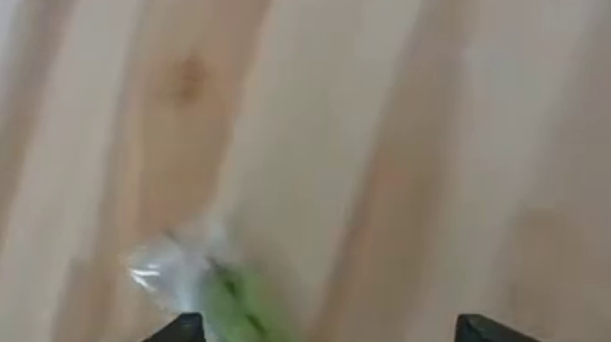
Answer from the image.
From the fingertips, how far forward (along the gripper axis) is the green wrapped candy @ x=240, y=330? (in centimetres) 7.3 centimetres forward.
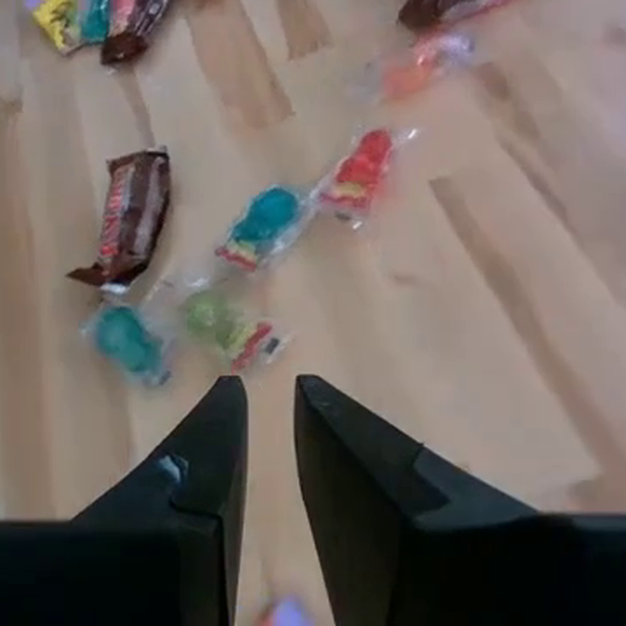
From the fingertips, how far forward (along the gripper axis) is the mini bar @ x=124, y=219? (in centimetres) 21.0 centimetres forward.
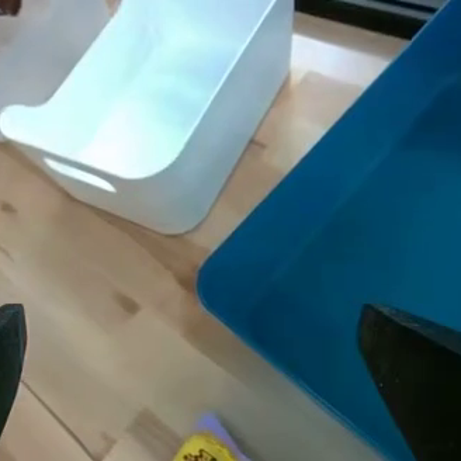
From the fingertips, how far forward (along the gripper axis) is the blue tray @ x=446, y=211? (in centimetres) 15.9 centimetres forward.
